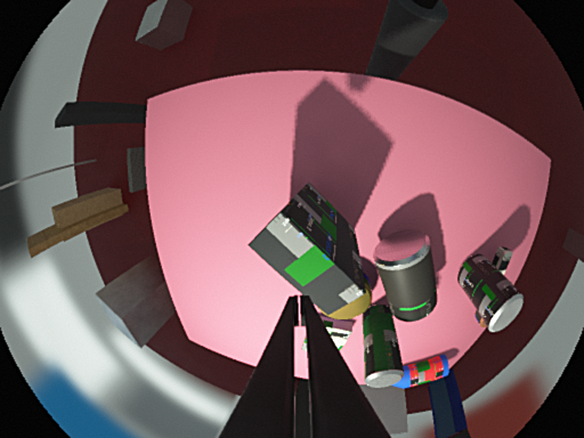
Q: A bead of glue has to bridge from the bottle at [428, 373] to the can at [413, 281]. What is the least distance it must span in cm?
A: 25.2 cm.
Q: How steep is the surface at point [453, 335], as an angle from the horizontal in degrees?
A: 0°.
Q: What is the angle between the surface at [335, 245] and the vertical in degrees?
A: 0°.
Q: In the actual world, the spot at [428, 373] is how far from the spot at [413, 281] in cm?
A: 34.6 cm.
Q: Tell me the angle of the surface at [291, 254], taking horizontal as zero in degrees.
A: 0°.
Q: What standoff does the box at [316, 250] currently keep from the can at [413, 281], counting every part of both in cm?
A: 3.0 cm.
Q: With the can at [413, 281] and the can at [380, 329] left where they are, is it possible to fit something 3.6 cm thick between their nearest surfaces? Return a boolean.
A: False
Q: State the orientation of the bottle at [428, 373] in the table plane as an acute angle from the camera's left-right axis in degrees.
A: 20°.
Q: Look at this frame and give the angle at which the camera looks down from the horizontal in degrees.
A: 67°.
